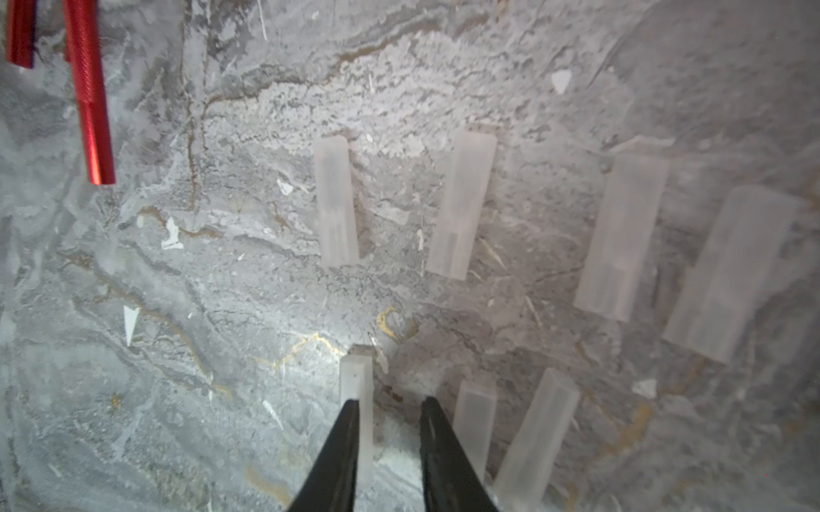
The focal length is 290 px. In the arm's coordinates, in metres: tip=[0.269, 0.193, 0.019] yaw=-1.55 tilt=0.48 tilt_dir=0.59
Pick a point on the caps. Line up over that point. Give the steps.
Caps: at (464, 204)
Where the gripper would land: (403, 397)
Error right in the picture ~ 0.021 m
Error up in the picture ~ 0.066 m
Picture right, in the arm's axes = (cos(yaw), sin(yaw)) = (cos(-1.55), sin(-1.55)) = (0.021, -1.000)
Picture up, in the arm's axes = (-sin(yaw), cos(yaw)) = (1.000, 0.021)
Move = error right * picture right + error up * picture up = 0.021 * (0.021, -1.000) + 0.066 * (1.000, 0.021) = (0.066, -0.020) m
Goal = tip + move = (0.269, 0.193) + (0.066, -0.020) = (0.335, 0.173) m
Length of the move = sqrt(0.066**2 + (-0.020)**2) = 0.069 m
Lined up before the move (within 0.02 m)? 0.069 >= 0.02, so no
